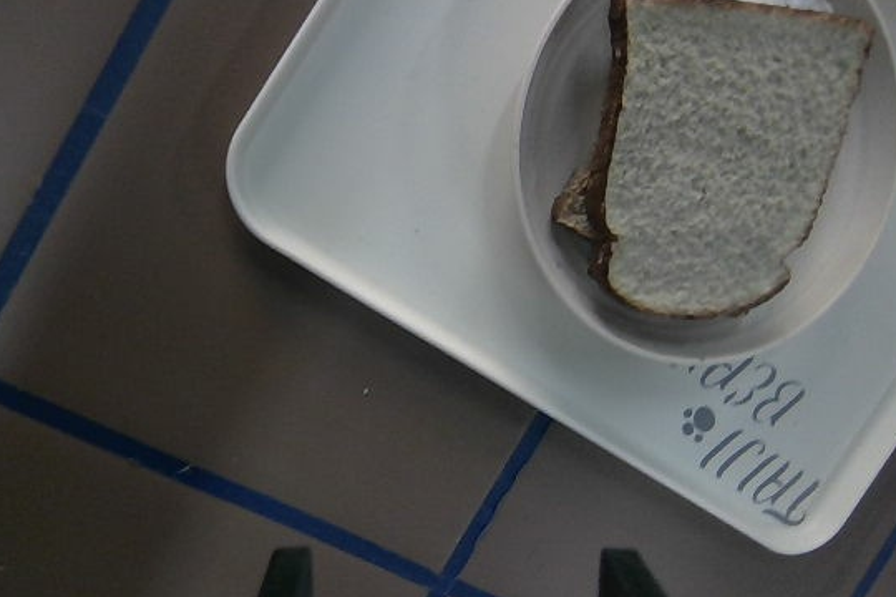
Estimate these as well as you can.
You're looking through the wrist camera. How would you move to aim straight at the bread seen at (696, 196)? A rough figure will do. Answer: 4 in to the right, then 3 in up.
Tell me the along-axis distance from the gripper's tips to the bread seen at (696, 196). A rough figure will do. Answer: 6 in.
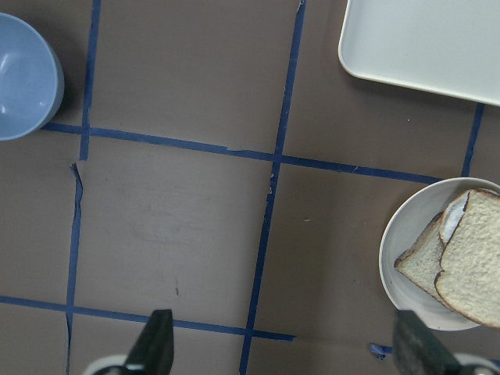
You're looking through the wrist camera. How would you move to aim straight at the plate seen at (427, 202)? A rough figure will do. Answer: 8 in to the right, then 0 in up.
Tell me the along-axis distance from the gripper's tips to the bread seen at (467, 281). A rough figure will do. Answer: 11 in.
